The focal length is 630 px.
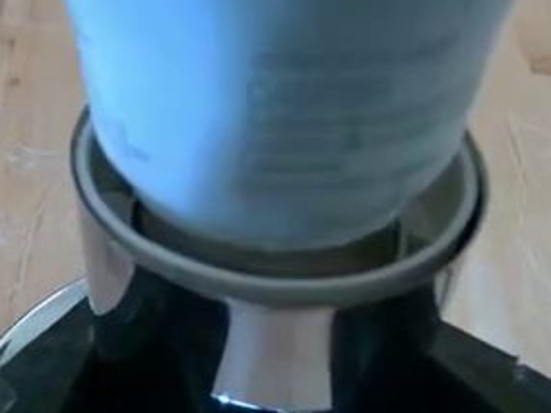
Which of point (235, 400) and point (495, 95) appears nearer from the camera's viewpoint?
point (235, 400)

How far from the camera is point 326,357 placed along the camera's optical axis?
69 mm

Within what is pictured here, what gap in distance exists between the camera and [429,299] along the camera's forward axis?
7.3cm

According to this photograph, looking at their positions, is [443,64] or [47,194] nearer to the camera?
[443,64]

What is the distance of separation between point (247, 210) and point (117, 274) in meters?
0.017

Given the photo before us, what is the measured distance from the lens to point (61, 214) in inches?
6.41

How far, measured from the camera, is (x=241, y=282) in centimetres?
6.3

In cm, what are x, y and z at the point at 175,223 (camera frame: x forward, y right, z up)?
(6.5, -1.1, -0.2)

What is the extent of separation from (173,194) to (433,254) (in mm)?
28

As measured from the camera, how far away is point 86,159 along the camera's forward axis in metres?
0.069

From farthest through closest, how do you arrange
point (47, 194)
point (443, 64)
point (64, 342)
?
point (47, 194) > point (64, 342) > point (443, 64)

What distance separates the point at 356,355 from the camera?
0.230 ft

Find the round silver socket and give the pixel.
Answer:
[241,384]

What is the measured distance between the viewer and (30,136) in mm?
174

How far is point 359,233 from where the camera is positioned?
0.221 feet

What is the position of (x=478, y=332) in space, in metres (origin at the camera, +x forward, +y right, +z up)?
(0.172, 0.051, -0.032)
